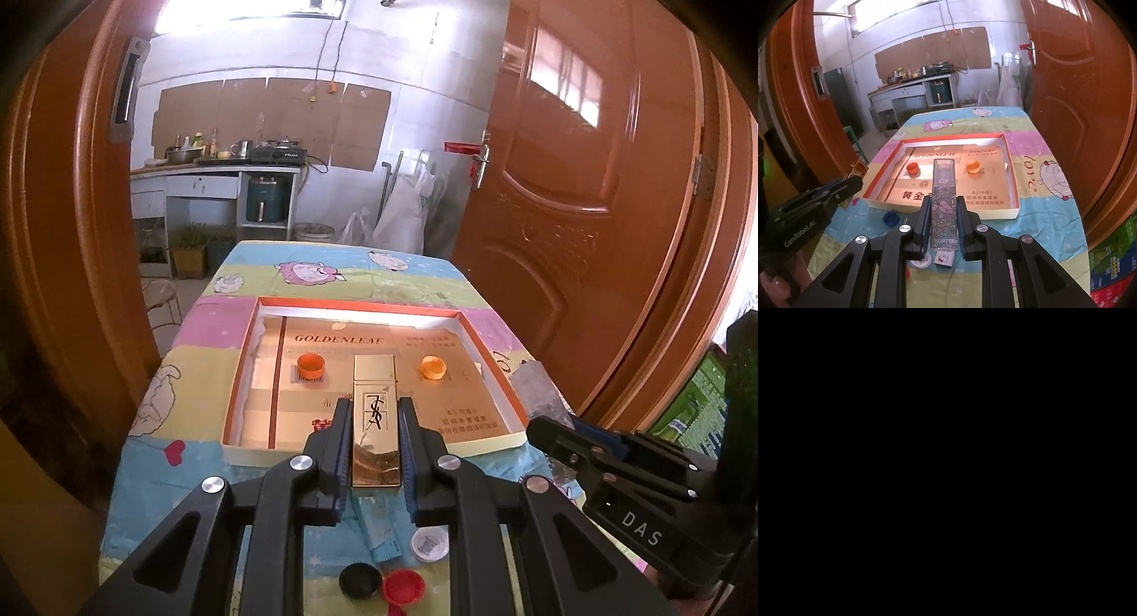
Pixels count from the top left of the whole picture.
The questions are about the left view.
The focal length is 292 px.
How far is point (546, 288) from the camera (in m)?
0.69
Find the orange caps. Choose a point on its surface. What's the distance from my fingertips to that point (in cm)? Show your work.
Where the fingertips would meet: at (376, 407), depth ≈ 13.1 cm
Orange caps: at (312, 365), depth ≈ 30.6 cm
Forward = object depth - fingertip depth = 30.6 - 13.1 = 17.5 cm
Right of the fingertips ≈ -6.9 cm
Down from the fingertips ≈ 0.2 cm
Total distance = √(forward² + right² + down²) = √(17.5² + (-6.9)² + 0.2²) = 18.8 cm
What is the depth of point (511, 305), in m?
0.84
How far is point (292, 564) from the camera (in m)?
0.04
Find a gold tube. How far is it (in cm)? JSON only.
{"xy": [374, 426], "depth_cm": 10.5}
